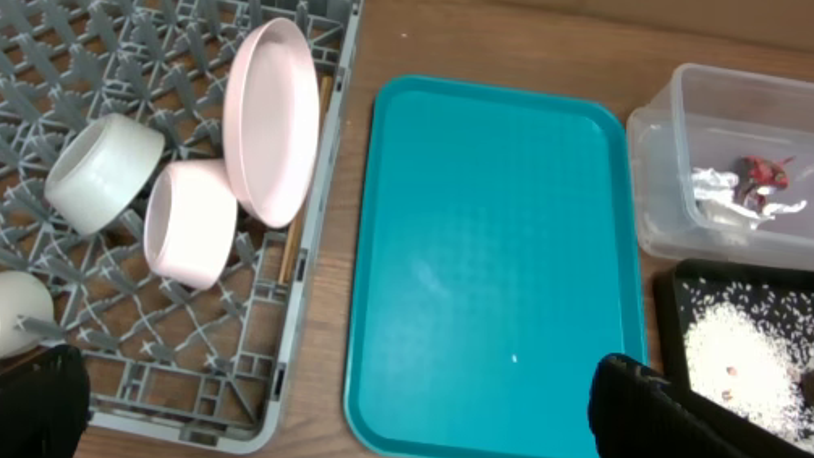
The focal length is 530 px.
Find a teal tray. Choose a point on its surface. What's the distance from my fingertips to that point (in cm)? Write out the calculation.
Where the fingertips would meet: pixel (336, 375), depth: about 9.5 cm
Teal tray: pixel (496, 303), depth: about 54.9 cm
Ahead = object depth - fingertip depth = 54.9 - 9.5 = 45.4 cm
Right of the fingertips: about 16.2 cm
Down from the fingertips: about 8.5 cm
Straight-line distance = sqrt(ahead^2 + right^2 + down^2) = sqrt(45.4^2 + 16.2^2 + 8.5^2) = 48.9 cm
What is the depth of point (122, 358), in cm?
48.1
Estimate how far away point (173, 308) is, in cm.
50.9
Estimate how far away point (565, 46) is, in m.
0.686
